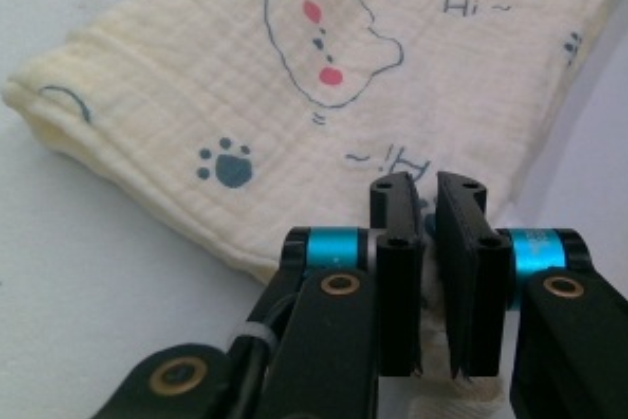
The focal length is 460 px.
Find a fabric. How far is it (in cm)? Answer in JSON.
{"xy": [318, 64], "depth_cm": 15.8}
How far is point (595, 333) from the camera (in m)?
0.059
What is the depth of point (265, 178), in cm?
11.7
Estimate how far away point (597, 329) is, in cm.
6.0
